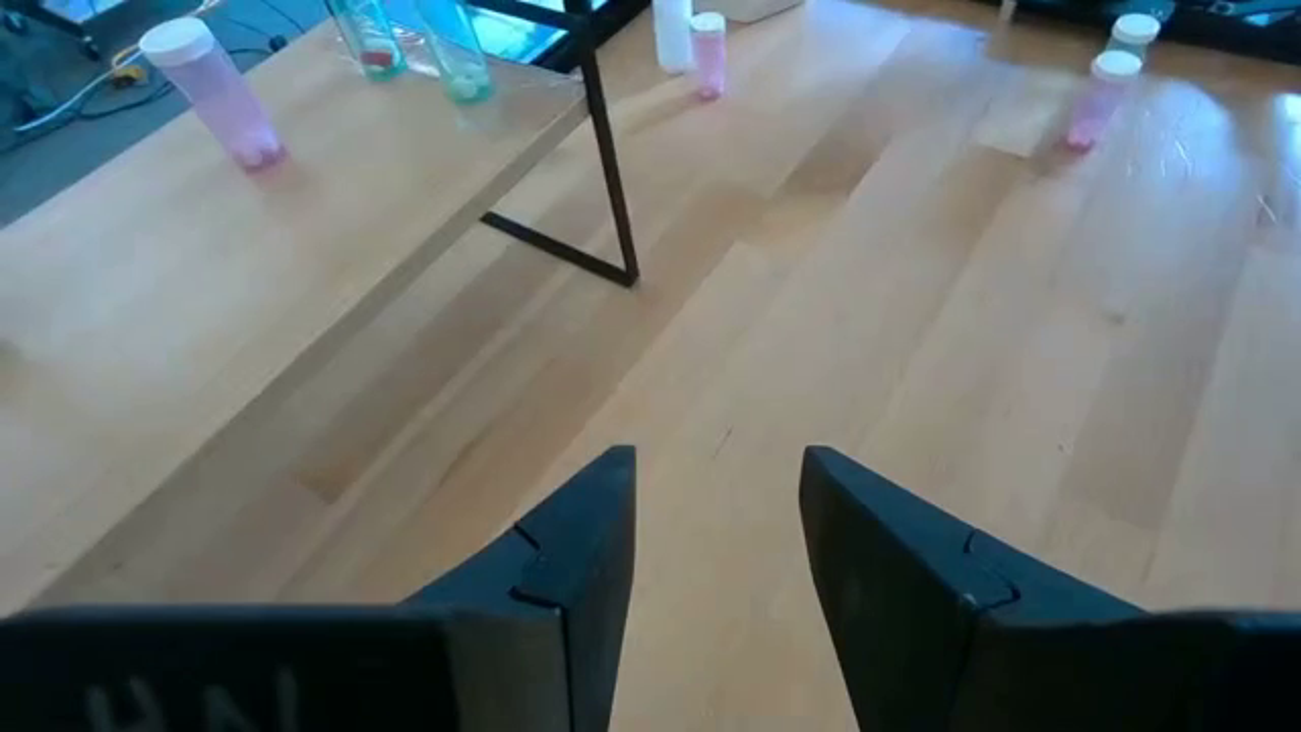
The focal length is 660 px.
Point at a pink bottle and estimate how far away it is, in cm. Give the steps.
Position in the image: (183, 49)
Edges: (196, 111), (240, 73)
Size in the image = sqrt((240 - 196)**2 + (111 - 73)**2) = 58 px
True size ~ 2.6 cm
Depth = focal length * true size / size in the image = 660 * 2.6 / 58 = 29.6 cm
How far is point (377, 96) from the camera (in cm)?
34.2
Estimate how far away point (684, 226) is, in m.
0.471
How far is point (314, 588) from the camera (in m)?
0.347
